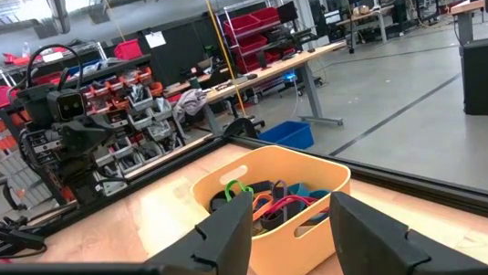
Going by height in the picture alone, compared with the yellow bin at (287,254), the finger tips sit higher.
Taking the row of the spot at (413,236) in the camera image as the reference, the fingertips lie above it.
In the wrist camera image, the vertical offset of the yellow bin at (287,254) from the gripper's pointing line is 0.13m down.
